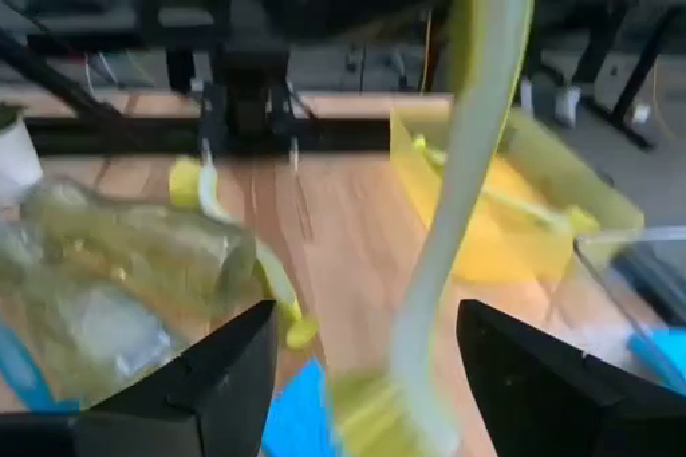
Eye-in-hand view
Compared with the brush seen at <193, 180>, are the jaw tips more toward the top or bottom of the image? bottom
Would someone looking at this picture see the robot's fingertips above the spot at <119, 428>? yes
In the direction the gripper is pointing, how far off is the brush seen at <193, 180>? 35.0 centimetres
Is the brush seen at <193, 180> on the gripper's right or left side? left
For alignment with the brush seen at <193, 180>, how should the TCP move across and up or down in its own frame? left: 15.7 centimetres, then down: 4.4 centimetres
